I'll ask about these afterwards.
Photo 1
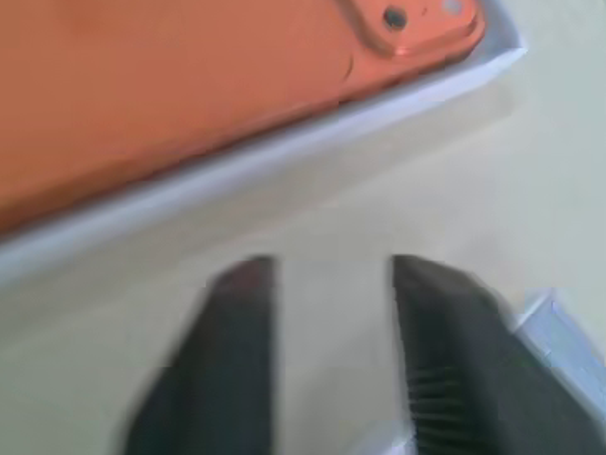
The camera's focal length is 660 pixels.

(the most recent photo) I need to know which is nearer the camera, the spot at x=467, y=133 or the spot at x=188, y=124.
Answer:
The spot at x=188, y=124 is closer to the camera.
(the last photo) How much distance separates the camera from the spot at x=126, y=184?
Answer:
That's 5.8 inches.
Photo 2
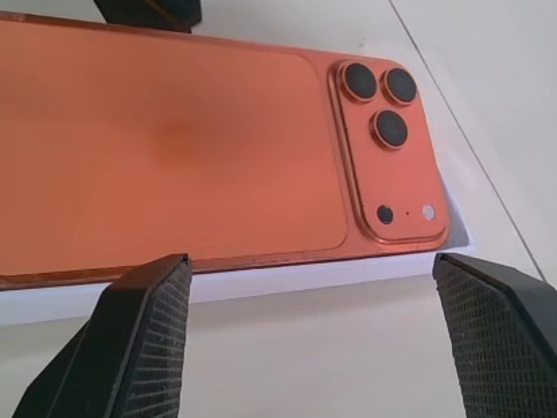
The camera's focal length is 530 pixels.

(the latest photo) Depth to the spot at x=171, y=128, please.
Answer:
Close to 6.2 inches.
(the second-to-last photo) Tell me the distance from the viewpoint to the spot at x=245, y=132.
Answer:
Around 6.2 inches.
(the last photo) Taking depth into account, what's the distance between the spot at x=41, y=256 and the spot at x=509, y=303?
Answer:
Best guess: 4.2 inches.
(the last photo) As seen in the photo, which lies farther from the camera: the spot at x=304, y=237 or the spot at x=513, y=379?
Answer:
The more distant is the spot at x=304, y=237.
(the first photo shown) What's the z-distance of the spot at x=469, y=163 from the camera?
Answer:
Depth: 8.3 inches.
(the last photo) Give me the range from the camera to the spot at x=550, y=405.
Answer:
2.4 inches from the camera.
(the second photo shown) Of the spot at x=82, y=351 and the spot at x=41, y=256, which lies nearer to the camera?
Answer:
The nearer one is the spot at x=82, y=351.
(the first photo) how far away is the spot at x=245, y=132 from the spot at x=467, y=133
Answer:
Approximately 3.5 inches.
